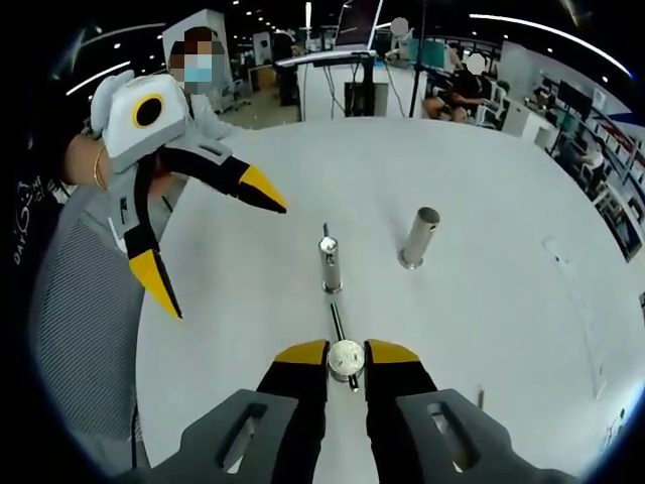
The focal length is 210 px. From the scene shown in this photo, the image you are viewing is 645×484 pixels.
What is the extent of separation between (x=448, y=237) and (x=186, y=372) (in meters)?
0.32

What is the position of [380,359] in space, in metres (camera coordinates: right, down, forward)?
(0.020, 0.050, 0.084)

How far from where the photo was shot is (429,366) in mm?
146

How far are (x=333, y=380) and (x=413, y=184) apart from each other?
0.27 m

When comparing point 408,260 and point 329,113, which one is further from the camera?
point 329,113

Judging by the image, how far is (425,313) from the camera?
176 mm

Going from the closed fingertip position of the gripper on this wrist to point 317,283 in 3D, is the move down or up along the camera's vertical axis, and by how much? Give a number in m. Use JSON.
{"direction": "up", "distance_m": 0.026}

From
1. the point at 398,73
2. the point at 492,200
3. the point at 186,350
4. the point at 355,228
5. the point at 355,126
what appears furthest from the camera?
the point at 398,73

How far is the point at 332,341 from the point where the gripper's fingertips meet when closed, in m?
0.04

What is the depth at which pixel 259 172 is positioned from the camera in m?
0.17

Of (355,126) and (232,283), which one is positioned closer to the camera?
(232,283)

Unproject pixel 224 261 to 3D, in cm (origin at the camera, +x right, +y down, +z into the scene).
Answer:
(-12.4, 1.7, 21.5)

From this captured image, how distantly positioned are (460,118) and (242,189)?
2.20 meters

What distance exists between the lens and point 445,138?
40.5cm

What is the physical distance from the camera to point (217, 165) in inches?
5.90

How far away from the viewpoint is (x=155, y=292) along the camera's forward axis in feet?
0.31

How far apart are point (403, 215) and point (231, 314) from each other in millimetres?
221

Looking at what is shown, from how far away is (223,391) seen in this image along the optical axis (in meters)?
0.13

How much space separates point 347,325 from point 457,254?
14.4cm

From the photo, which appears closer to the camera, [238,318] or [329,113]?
[238,318]

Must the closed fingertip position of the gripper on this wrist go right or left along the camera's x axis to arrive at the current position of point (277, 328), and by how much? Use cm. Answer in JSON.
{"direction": "left", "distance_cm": 5.5}

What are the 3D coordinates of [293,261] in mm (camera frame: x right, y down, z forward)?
(-43, 16, 214)

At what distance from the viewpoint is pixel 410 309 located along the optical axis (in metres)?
0.18

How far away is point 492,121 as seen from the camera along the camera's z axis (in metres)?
2.21

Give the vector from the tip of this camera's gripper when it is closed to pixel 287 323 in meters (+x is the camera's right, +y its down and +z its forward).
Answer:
(-0.046, 0.005, 0.049)

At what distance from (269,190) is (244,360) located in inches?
5.79

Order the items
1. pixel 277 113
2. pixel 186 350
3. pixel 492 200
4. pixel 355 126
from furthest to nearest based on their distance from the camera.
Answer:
pixel 277 113 → pixel 355 126 → pixel 492 200 → pixel 186 350
